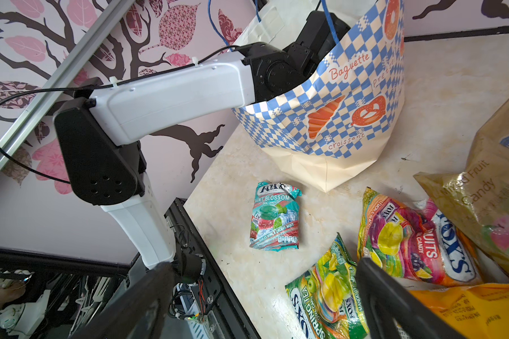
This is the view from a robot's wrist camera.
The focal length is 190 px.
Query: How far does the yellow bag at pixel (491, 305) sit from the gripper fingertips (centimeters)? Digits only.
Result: 25.9
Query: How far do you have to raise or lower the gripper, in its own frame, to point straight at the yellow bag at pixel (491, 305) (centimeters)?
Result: 11.7 down
